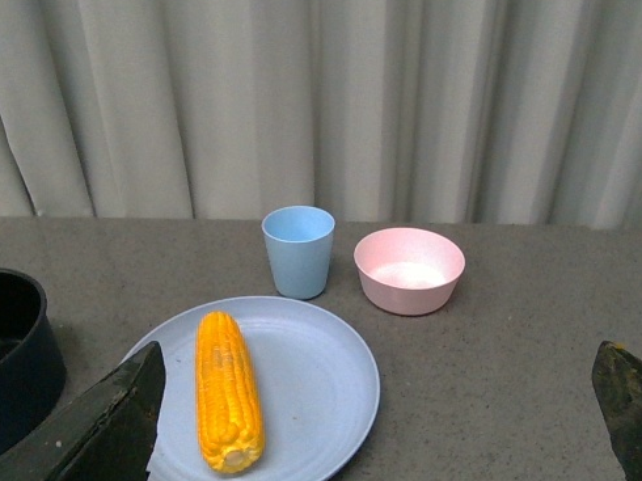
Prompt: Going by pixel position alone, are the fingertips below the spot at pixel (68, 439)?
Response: Nope.

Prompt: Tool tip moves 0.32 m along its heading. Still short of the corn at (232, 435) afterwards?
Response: nope

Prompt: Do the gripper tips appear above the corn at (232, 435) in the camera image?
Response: Yep.

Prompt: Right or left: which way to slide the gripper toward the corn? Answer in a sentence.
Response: That's left.

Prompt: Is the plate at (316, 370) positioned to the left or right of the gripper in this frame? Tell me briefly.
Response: Confirmed: left.

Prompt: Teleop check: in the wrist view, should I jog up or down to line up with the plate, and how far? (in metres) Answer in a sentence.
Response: Nudge it 0.272 m down.

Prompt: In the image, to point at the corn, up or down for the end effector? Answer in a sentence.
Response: Nudge it down.

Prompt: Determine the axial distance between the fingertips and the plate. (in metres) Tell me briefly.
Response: About 0.275 m along the axis.

